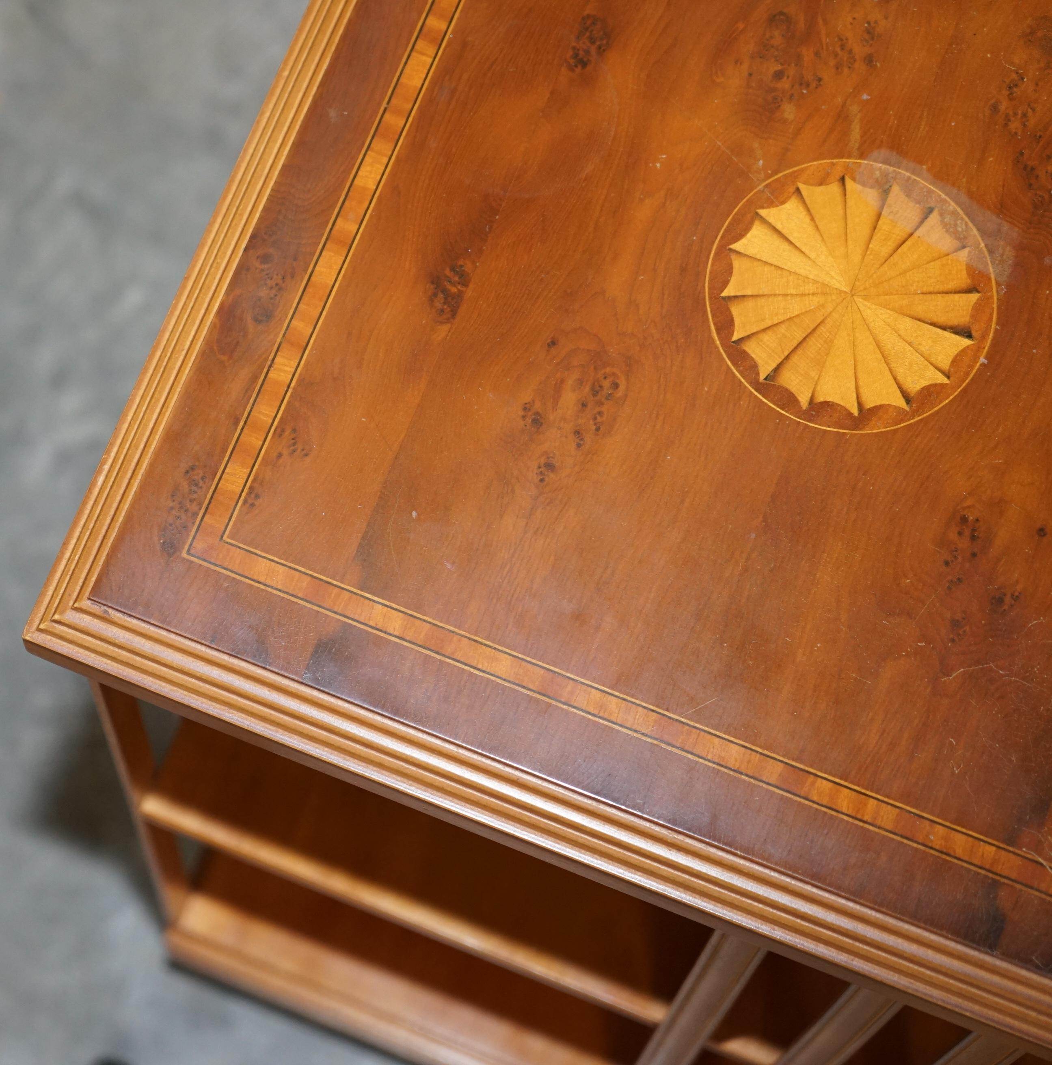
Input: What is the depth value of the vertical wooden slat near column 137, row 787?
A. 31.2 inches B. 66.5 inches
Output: A
